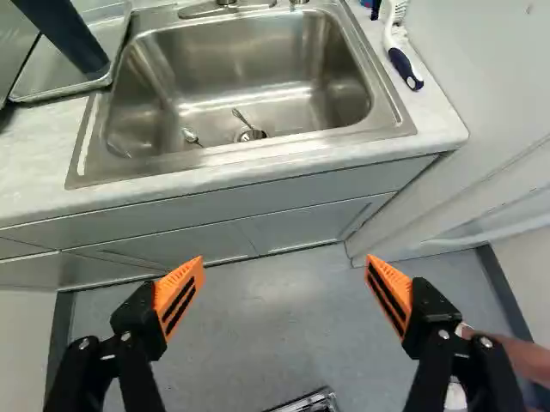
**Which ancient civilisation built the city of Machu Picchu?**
The Inca civilisation built Machu Picchu.

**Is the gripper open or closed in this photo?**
The gripper is open.

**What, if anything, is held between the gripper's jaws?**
Nothing

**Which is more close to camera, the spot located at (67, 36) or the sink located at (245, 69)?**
The spot located at (67, 36).

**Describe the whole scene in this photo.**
The view looks down on a kitchen area with a stainless steel sink set into a light countertop, above grey cabinet fronts and a grey floor. A couple of metal utensils lie in the sink, and a white and dark blue brush rests on the counter to its right. Two orange-tipped black jaws reach in from the bottom of the view.

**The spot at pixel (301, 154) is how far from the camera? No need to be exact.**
Approx. 361 millimeters.

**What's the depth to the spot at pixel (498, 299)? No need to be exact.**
Approx. 1063 millimeters.

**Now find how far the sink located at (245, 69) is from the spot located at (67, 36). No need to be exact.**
Approx. 406 millimeters.

